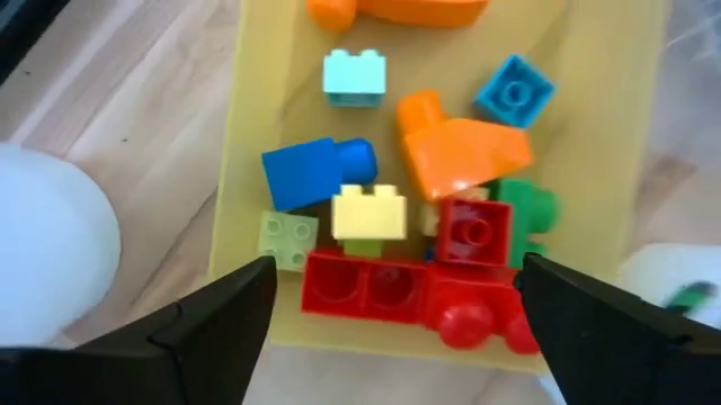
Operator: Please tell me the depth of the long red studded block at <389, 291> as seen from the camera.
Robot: It's roughly 19.8 cm from the lens.
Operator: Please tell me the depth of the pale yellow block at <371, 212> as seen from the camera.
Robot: It's roughly 16.6 cm from the lens.
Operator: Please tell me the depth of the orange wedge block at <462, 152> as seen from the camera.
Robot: It's roughly 19.5 cm from the lens.
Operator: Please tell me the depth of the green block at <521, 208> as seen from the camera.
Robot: It's roughly 19.8 cm from the lens.
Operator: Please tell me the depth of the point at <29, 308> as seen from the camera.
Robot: It's roughly 15.5 cm from the lens.
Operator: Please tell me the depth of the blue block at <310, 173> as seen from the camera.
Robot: It's roughly 19.6 cm from the lens.
